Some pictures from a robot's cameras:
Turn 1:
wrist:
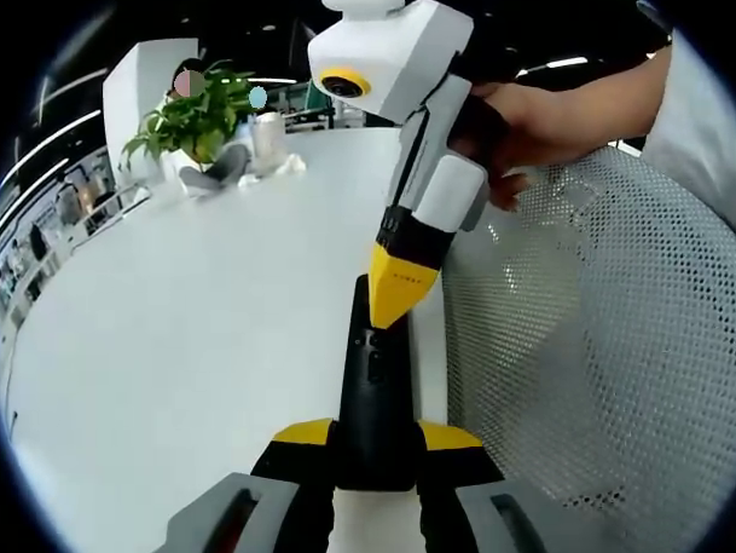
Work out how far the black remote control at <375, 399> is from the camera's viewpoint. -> 11.8 cm
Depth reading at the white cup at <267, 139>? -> 47.8 cm
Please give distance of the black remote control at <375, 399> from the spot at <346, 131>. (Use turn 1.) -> 129.5 cm
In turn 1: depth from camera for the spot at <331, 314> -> 18.5 cm
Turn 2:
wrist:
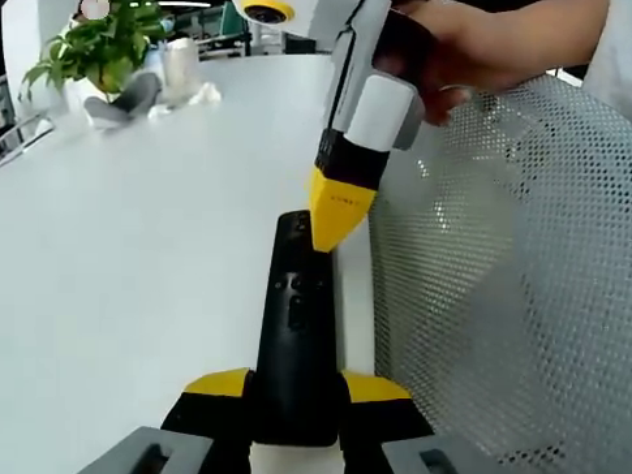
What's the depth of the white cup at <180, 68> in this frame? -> 43.0 cm
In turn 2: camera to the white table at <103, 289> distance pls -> 14.9 cm
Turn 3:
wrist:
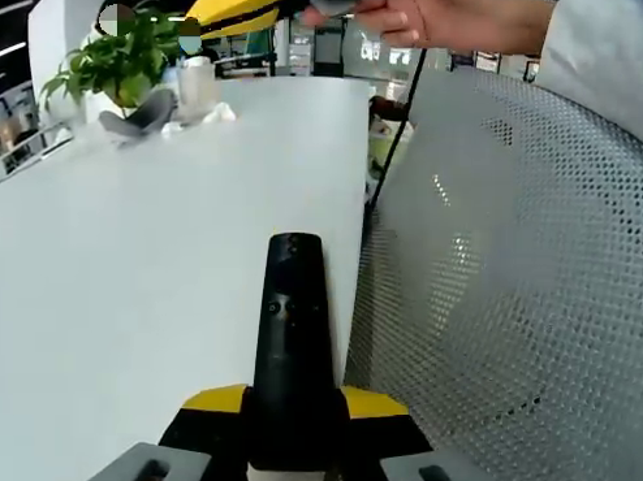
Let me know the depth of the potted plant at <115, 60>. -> 35.3 cm
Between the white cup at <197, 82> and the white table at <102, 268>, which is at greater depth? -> the white cup
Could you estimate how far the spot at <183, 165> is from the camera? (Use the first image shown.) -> 46.8 cm
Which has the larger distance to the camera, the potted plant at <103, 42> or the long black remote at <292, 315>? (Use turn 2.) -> the potted plant
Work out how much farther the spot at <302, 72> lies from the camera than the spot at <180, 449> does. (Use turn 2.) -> 67.6 cm
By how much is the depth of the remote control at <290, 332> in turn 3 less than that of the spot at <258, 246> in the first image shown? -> 15.2 cm
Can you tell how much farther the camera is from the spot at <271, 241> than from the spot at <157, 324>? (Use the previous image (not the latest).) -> 5.5 cm
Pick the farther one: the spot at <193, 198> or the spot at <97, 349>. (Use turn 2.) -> the spot at <193, 198>
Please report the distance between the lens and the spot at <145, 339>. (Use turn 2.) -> 12.9 cm
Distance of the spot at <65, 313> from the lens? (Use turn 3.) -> 13.4 cm
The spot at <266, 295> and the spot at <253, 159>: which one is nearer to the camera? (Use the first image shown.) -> the spot at <266, 295>
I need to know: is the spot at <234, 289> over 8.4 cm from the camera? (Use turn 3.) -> yes
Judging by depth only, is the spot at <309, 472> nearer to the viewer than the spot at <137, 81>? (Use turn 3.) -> yes
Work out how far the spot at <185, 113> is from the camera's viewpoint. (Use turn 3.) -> 50.0 cm
